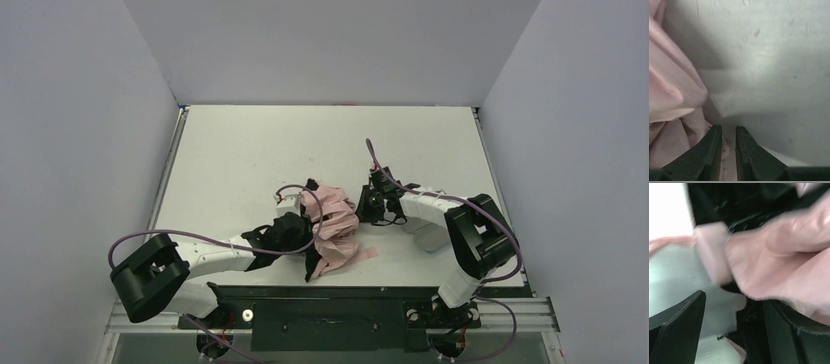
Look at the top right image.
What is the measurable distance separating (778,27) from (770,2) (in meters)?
0.01

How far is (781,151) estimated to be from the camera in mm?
143

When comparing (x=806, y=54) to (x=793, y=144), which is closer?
(x=806, y=54)

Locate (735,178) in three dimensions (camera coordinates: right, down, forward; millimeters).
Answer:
(-3, 68, 176)

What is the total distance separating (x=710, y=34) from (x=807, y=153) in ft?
0.29

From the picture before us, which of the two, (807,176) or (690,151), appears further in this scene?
(690,151)

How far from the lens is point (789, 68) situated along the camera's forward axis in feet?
0.39

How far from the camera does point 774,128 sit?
0.14m

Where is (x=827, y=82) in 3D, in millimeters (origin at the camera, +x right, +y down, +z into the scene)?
(42, -3, 112)

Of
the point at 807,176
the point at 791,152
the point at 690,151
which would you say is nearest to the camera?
the point at 807,176

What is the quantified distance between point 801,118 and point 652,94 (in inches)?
3.06

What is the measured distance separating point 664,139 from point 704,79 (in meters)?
0.04

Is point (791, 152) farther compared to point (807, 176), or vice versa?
point (791, 152)

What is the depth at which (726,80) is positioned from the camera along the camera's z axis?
0.14 m

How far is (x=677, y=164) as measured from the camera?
3.13 inches

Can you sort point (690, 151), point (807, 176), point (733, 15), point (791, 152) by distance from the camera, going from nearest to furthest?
1. point (807, 176)
2. point (690, 151)
3. point (733, 15)
4. point (791, 152)

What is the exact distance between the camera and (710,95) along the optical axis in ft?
0.49

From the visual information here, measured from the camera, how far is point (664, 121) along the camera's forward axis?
0.412 feet

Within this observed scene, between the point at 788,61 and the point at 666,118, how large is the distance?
0.222ft

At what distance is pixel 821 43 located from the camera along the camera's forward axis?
10.6cm

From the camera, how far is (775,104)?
0.426 feet

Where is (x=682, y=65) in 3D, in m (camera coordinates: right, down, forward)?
(-0.028, -0.012, 0.110)
